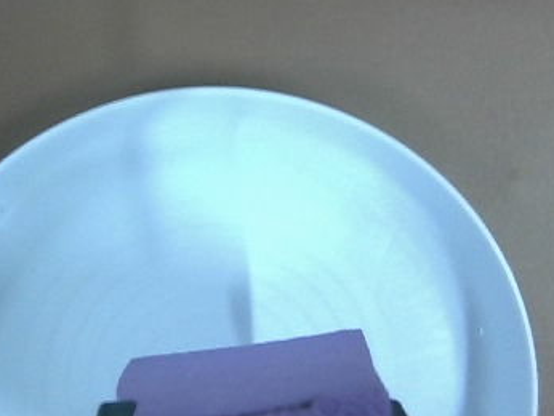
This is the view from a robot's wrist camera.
Prompt: Estimate depth: pixel x=479, y=168. Use centimetres. Leave out the unit.
Response: 24.3

Prompt: Depth of pixel x=248, y=29 from the viewer in centimetres? Leave out the unit.
Response: 22.3

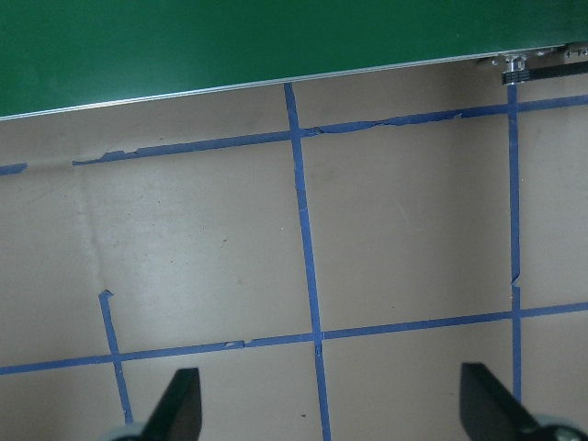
Prompt: Estimate depth: pixel x=107, y=154. Use centimetres. Leave out the unit.
Response: 47.1

Prompt: Depth of pixel x=18, y=27 from the viewer in centimetres? Leave out the unit.
Response: 37.7

